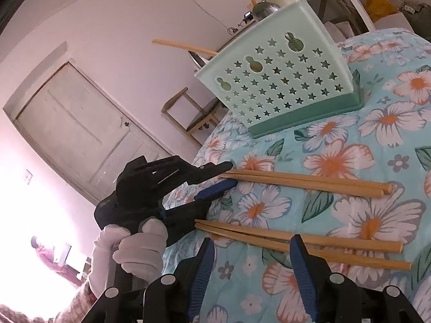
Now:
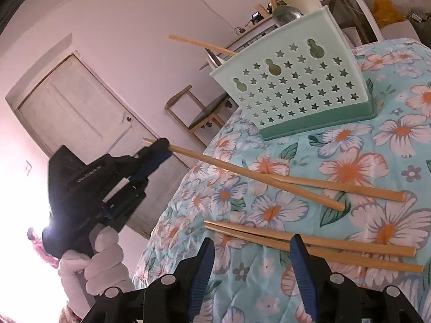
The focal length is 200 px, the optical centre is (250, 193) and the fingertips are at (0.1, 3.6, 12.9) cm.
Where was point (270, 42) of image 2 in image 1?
[249, 38]
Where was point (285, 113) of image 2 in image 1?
[270, 109]
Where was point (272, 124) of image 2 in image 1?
[259, 122]
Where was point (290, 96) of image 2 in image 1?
[274, 92]
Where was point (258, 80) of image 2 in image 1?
[241, 78]
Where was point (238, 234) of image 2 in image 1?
[225, 232]
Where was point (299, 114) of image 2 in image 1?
[284, 110]
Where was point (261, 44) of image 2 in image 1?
[240, 42]
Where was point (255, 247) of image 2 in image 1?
[240, 245]
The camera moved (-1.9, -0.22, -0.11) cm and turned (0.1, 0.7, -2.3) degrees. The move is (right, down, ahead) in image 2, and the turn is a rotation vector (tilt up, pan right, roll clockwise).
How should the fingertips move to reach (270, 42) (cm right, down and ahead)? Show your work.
In image 1: (249, 38)
Lens distortion: too large to triangulate
Estimated depth ~ 17.4 cm
Right of the camera ~ 2.2 cm
Down from the camera ~ -16.9 cm
From the fingertips = (right, down, depth) - fingertips = (2.2, -16.9, 17.4) - (0.1, 3.6, 12.9) = (2.1, -20.5, 4.5) cm
Would closing now pinch that exact spot? no
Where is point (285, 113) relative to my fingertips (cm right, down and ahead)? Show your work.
In image 1: (270, 109)
Lens distortion: small
With the camera's turn undone = (270, 109) rotated by (-0.1, -0.7, 2.3) degrees = (271, 110)
Disparity in x = 271 - 285 = -14 px
Pixels from centre = 271 - 250 = 21 px
Depth = (focal length * move right - pixels from centre * move ahead) / disparity = (200 * (-1.9) - 21 * (-0.11)) / (-14) = (-380 - (-2.31)) / (-14) = -377.69 / (-14) = 27.0 cm
Right of the camera ~ 5.1 cm
Down from the camera ~ -11.7 cm
From the fingertips = (right, down, depth) - fingertips = (5.1, -11.7, 27.0) - (0.1, 3.6, 12.9) = (5.0, -15.3, 14.1) cm
Would closing now pinch that exact spot? no
